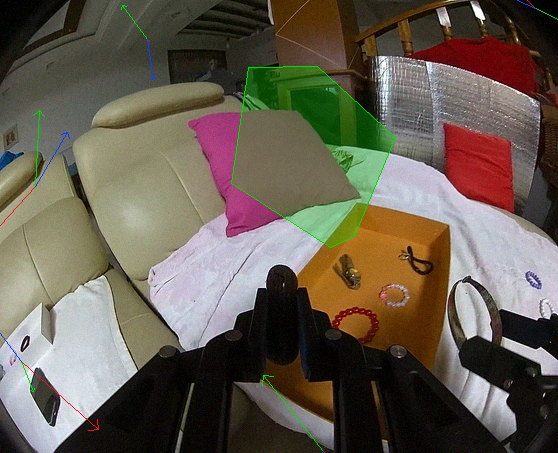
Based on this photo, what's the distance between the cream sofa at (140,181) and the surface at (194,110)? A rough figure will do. 37 cm
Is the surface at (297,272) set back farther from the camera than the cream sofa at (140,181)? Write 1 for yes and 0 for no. 0
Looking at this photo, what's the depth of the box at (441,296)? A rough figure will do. 22 cm
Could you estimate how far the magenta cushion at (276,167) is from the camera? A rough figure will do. 50 cm
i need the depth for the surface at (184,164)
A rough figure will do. 51 cm
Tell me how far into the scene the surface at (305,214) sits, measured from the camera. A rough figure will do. 52 cm
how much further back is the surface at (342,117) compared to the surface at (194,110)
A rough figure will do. 24 cm
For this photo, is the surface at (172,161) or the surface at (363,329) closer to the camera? The surface at (363,329)
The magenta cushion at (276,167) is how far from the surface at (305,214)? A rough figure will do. 14 cm
